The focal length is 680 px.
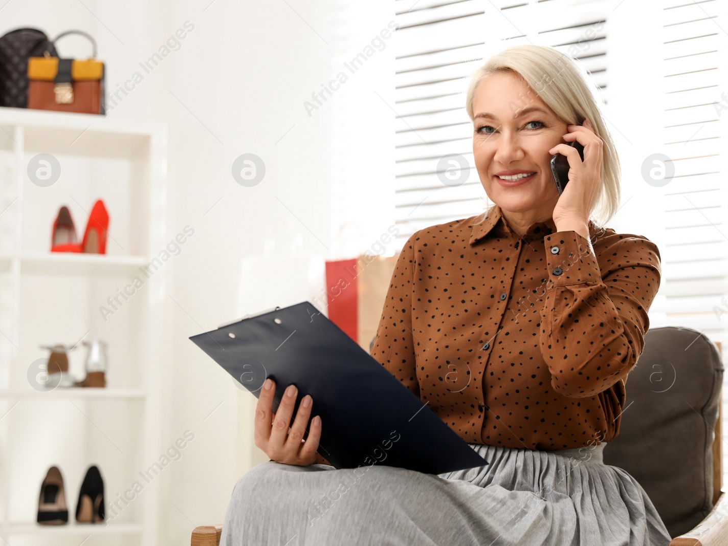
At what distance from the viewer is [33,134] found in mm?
2432

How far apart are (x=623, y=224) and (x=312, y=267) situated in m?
1.08

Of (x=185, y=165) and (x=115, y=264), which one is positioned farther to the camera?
(x=185, y=165)

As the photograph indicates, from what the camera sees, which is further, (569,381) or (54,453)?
(54,453)

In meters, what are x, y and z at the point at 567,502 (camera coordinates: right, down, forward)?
(0.33, 0.37, 1.10)

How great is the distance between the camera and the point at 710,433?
4.95 feet

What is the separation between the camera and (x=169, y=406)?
276cm

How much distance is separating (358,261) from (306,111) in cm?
89

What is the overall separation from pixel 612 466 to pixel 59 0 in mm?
2905

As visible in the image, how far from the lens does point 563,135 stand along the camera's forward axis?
4.30 feet

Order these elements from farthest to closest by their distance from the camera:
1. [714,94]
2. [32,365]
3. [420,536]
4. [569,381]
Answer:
[32,365] > [714,94] > [569,381] > [420,536]

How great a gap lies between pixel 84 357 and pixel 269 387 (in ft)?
6.72

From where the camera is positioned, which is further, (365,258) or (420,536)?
(365,258)

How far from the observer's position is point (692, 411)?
1.50 m

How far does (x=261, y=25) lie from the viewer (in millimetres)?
2977

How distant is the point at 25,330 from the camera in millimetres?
2778

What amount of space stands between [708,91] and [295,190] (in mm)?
1575

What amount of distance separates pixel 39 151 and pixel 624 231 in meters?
2.17

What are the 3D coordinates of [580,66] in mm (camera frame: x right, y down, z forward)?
(423, -403, 1339)

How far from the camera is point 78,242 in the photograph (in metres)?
2.71

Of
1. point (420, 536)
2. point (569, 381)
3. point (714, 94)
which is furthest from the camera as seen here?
point (714, 94)

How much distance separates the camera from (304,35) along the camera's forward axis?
2.94m

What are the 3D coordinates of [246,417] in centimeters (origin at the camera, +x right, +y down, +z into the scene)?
(-40, 50, 234)
